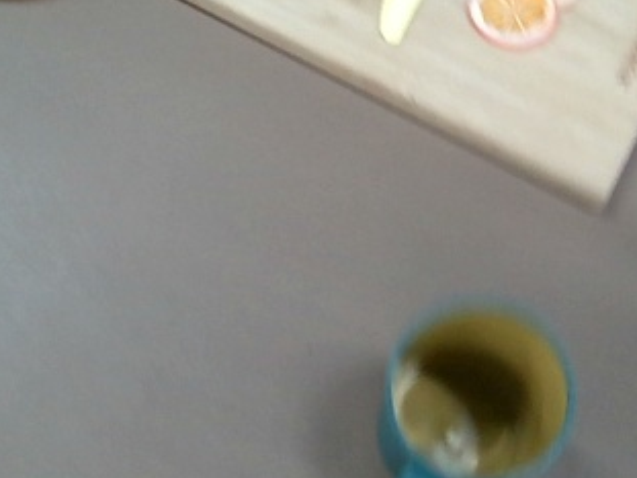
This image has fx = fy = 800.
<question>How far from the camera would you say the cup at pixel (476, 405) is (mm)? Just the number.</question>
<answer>422</answer>
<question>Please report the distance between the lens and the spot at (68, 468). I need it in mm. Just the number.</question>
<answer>414</answer>
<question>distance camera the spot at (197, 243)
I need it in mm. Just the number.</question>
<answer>470</answer>
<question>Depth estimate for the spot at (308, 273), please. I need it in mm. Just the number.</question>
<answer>462</answer>
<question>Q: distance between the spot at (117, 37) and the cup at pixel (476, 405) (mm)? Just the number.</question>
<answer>326</answer>
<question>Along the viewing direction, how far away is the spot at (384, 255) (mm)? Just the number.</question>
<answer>467</answer>
